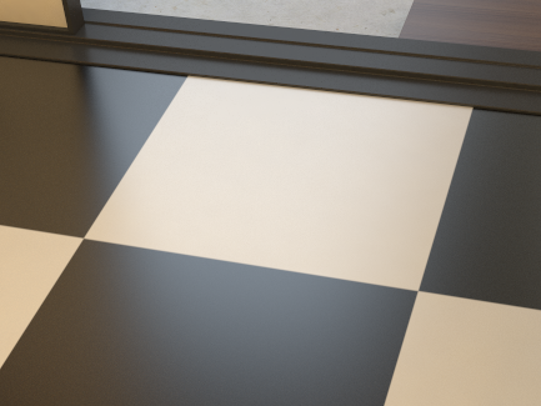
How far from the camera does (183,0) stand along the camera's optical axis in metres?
3.15

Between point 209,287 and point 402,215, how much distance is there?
0.41 meters

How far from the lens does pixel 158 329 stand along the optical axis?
195cm

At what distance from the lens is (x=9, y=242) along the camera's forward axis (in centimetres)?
216

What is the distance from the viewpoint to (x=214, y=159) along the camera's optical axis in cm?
233

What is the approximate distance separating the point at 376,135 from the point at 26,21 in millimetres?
981

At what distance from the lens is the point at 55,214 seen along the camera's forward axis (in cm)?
222

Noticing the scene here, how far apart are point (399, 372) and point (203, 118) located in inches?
34.0

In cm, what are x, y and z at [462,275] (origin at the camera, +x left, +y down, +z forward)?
(-35, 13, 200)

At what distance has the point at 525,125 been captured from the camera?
235 cm

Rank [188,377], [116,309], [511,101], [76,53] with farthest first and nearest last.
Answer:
[76,53], [511,101], [116,309], [188,377]

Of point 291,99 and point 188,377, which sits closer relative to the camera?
point 188,377

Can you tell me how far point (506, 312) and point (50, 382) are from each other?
799 millimetres

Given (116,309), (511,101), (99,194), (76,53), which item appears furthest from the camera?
(76,53)

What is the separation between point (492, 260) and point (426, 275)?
0.13 meters

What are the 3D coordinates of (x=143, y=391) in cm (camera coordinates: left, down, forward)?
(21, 32, 184)

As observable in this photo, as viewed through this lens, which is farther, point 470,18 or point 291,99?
point 470,18

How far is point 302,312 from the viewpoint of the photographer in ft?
6.42

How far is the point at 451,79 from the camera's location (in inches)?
97.7

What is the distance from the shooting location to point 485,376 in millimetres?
1811

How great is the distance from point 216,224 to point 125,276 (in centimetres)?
22

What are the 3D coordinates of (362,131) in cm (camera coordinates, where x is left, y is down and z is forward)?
(-20, -15, 237)

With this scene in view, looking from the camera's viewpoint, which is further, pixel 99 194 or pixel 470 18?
pixel 470 18
